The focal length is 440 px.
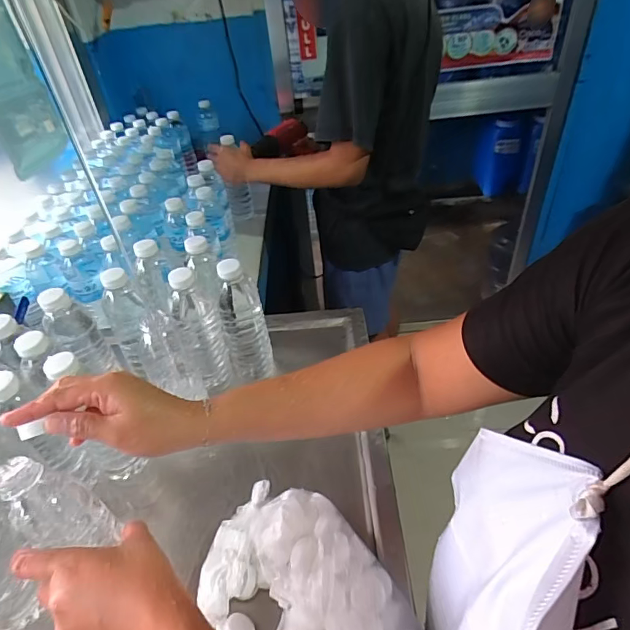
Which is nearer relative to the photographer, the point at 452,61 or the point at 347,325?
the point at 347,325

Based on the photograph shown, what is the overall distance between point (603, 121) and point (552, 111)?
202 mm

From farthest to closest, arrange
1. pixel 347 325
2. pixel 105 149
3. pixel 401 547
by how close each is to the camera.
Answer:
1. pixel 105 149
2. pixel 347 325
3. pixel 401 547

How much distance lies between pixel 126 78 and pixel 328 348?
1039 mm

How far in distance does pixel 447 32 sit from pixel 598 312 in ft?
4.205

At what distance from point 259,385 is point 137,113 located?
1.157 metres

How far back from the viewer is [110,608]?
0.306 m

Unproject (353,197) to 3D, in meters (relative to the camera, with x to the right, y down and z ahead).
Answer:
(0.086, -0.259, 0.971)

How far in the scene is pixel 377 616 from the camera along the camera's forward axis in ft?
1.312

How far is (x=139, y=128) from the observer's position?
115.3 centimetres

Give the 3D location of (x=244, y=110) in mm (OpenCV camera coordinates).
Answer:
(-207, -602, 1299)

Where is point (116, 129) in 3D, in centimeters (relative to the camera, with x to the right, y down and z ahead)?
(-52.7, -49.2, 116.8)

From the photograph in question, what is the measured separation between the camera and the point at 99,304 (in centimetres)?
76.2

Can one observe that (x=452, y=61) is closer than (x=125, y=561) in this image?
No

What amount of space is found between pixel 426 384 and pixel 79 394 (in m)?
0.296

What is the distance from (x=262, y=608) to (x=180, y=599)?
186 mm

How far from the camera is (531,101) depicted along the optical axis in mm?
1383

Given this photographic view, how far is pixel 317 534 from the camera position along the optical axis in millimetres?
440

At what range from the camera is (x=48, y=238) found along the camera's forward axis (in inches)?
29.98

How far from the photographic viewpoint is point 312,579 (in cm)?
42.0

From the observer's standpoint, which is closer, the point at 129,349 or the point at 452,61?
the point at 129,349

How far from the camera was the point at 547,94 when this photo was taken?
1369mm

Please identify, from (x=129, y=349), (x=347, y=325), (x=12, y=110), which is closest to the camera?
(x=129, y=349)
